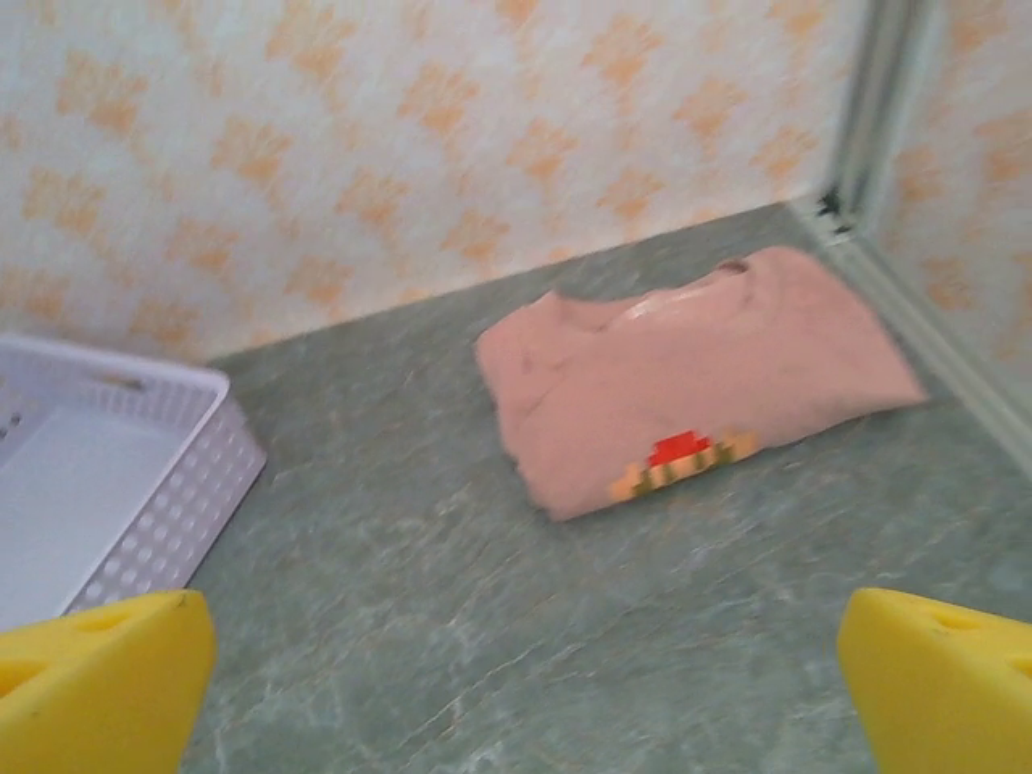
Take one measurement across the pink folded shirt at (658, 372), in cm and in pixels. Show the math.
Actual span: about 26.3 cm
Endpoints: (498, 426), (865, 304)
Apparent span = sqrt((865 - 498)^2 + (426 - 304)^2) = 387 px
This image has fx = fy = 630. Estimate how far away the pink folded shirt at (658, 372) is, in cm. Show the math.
Distance from the camera = focal length * actual span / apparent span = 630 * 26.3 / 387 = 42.8 cm
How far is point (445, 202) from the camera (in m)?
0.525
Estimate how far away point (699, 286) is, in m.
0.469
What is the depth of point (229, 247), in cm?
51.2
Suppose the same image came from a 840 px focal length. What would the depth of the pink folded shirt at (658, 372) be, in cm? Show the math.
Distance from the camera = focal length * actual span / apparent span = 840 * 26.3 / 387 = 57.1 cm
